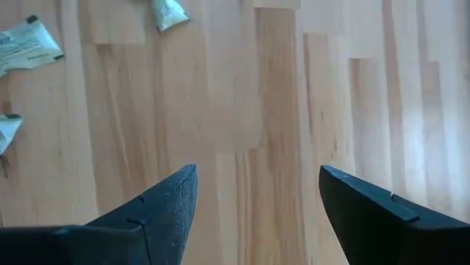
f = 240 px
Input: How far must I translate sideways so my jaws align with the pale green packet at (169, 11)?
Output: left 61 mm
Input: how far ahead of the gripper tips is the pale green packet at (169, 11) along its axis
Output: ~98 mm
Input: In the image seen by the wrist camera, must the arm shift upward or downward to aim at the pale green packet at (169, 11)?
Output: up
